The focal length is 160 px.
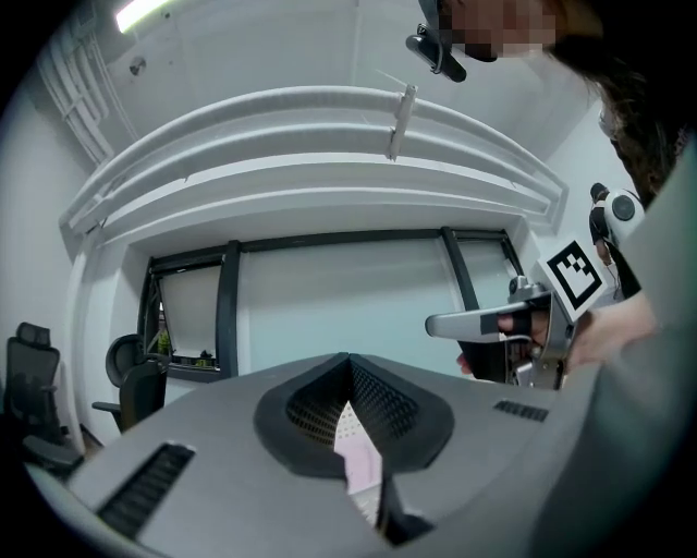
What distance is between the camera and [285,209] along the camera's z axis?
862mm

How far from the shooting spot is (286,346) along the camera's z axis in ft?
3.12

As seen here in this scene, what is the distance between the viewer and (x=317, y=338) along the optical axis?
38.77 inches

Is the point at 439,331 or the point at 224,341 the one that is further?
the point at 224,341

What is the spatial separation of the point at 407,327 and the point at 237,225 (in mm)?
1290

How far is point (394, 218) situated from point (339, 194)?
421 millimetres

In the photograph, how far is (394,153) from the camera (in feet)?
2.57

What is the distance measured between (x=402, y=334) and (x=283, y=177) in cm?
125.7

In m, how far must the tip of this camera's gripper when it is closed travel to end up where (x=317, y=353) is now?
0.96

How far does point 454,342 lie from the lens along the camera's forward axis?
3.426 ft

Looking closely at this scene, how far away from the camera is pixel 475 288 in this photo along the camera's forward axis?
1.19 metres

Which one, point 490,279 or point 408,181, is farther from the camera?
point 490,279

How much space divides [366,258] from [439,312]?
67.2cm

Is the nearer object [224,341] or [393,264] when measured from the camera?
[224,341]

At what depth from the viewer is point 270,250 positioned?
3.747 feet

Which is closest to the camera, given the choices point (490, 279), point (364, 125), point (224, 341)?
point (364, 125)

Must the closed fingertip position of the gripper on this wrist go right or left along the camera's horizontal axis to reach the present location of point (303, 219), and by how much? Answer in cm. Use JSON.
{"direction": "left", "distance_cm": 28.8}

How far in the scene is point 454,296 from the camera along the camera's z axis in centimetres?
116.1

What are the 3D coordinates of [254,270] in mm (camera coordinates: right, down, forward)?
(-673, -48, 1083)

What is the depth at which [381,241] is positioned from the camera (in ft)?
4.12

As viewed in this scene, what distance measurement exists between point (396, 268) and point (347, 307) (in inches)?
18.38

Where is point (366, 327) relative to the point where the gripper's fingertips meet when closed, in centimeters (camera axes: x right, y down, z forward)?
(10.7, 26.9, 92.3)

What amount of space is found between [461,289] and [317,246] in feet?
3.77

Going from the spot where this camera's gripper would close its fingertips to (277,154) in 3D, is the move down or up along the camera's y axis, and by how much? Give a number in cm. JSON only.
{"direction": "up", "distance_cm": 70.0}

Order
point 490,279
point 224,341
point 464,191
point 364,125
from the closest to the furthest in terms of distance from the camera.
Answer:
point 364,125 → point 224,341 → point 464,191 → point 490,279

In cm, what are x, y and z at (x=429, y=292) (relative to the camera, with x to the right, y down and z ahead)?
(60.6, 11.3, 115.6)

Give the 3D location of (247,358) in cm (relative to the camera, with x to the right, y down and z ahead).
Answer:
(-63.6, 50.8, 88.5)
